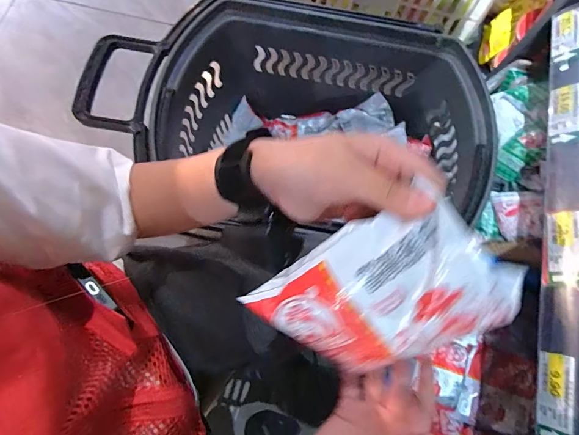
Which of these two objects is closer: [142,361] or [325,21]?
[142,361]

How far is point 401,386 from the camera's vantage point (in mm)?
288

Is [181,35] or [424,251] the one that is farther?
[181,35]

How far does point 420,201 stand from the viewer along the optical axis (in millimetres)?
187

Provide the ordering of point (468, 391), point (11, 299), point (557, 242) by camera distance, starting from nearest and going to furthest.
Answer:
point (11, 299) → point (557, 242) → point (468, 391)

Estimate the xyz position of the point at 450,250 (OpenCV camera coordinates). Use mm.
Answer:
(84, 17, 183)

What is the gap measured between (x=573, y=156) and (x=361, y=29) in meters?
0.353

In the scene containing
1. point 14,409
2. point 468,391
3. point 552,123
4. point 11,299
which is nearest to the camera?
point 14,409

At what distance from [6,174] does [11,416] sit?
0.449 ft

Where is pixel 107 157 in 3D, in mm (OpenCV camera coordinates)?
(-169, -55, 326)

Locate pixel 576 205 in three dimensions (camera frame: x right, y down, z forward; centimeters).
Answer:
(36.9, -1.5, 45.1)

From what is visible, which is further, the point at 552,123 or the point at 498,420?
the point at 498,420

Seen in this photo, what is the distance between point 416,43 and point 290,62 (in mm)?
214

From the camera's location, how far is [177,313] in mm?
400

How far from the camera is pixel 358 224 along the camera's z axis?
19.7 centimetres

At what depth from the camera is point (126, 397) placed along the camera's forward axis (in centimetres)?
32.6

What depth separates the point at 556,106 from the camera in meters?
0.496

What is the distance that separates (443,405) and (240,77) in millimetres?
709

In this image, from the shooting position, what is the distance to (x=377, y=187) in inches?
7.81

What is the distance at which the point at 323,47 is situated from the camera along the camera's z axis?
1.959ft

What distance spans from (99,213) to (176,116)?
0.284 m

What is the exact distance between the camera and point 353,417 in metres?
0.295

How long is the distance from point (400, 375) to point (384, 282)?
142mm
